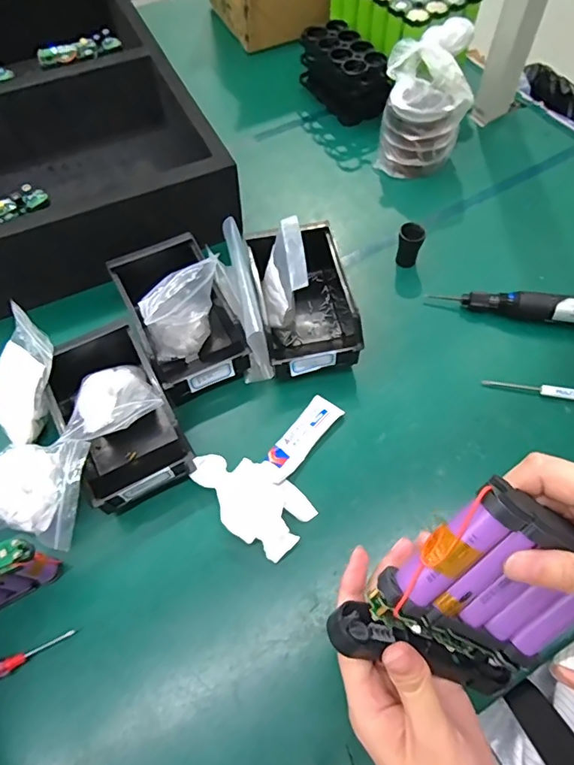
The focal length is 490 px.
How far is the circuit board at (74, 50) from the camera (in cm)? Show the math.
Edge pixels: (38, 63), (118, 38)
Real span ≈ 12.4 cm
Span in the image = √((118 - 38)² + (63 - 38)²) = 84 px
Depth = focal length · real span / span in the image = 490 · 12.4 / 84 = 72.3 cm
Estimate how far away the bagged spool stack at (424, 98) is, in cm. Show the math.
Edge pixels: (448, 18), (428, 175)
Real span ≈ 22.5 cm
Span in the image = √((448 - 428)² + (175 - 18)²) = 158 px
Depth = focal length · real span / span in the image = 490 · 22.5 / 158 = 69.8 cm
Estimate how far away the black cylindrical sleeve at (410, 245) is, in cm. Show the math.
Edge pixels: (416, 223), (401, 267)
Real span ≈ 6.1 cm
Span in the image = √((416 - 401)² + (267 - 223)²) = 46 px
Depth = focal length · real span / span in the image = 490 · 6.1 / 46 = 65.0 cm
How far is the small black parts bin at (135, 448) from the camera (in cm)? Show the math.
Edge pixels: (75, 339), (151, 496)
Real span ≈ 18.0 cm
Span in the image = √((151 - 75)² + (496 - 339)²) = 174 px
Depth = focal length · real span / span in the image = 490 · 18.0 / 174 = 50.7 cm
